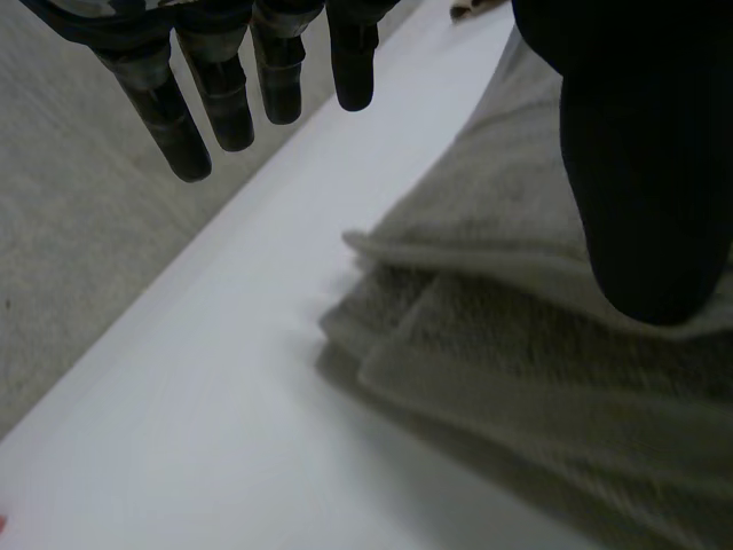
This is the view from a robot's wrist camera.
From the viewpoint of this shot, is the spot at x=291, y=202 under 0.67 m away? True or false?
True.
From the viewpoint of this shot, is the spot at x=113, y=440 under 0.6 m away? True or false?
True.
From the viewpoint of this shot, is the spot at x=403, y=45 under 1 m away? True or false?
True.
From the viewpoint of this shot, is the spot at x=15, y=390 under 0.8 m away? True or false?
True.
From the viewpoint of this shot, is the spot at x=300, y=352 under 0.5 m away? True or false?
True.
